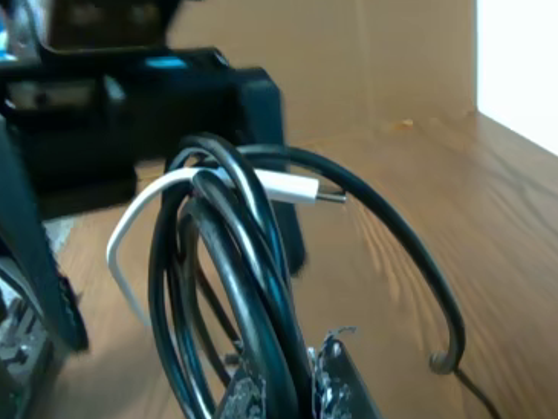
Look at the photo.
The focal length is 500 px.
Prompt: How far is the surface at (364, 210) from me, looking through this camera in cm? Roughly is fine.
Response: Seen from the camera, the surface at (364, 210) lies at a depth of 73 centimeters.

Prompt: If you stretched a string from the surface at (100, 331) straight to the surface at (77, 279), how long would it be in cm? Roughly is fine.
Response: The surface at (77, 279) lies at a distance from the surface at (100, 331) of about 14 centimeters.

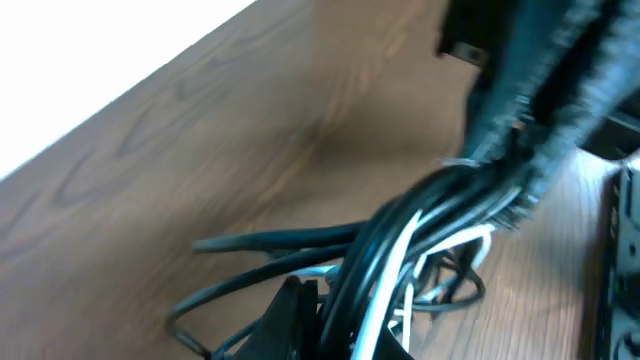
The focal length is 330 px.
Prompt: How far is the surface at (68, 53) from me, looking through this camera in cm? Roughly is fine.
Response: Seen from the camera, the surface at (68, 53) lies at a depth of 45 centimeters.

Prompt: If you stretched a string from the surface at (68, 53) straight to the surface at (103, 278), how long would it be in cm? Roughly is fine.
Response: The surface at (103, 278) lies at a distance from the surface at (68, 53) of about 32 centimeters.

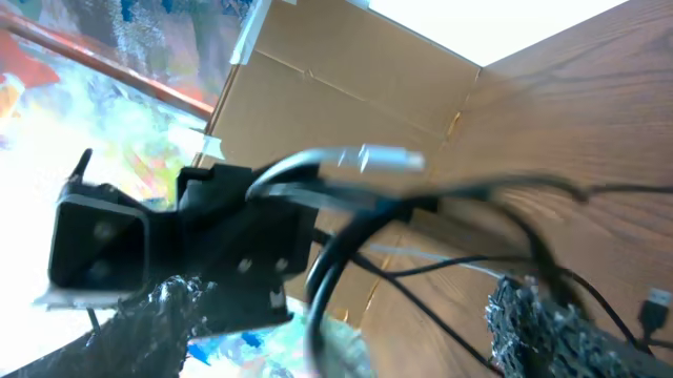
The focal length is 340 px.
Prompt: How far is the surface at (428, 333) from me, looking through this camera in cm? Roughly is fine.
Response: Seen from the camera, the surface at (428, 333) lies at a depth of 63 centimeters.

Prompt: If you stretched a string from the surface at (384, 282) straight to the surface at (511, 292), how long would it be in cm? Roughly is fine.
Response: The surface at (511, 292) lies at a distance from the surface at (384, 282) of about 89 centimeters.

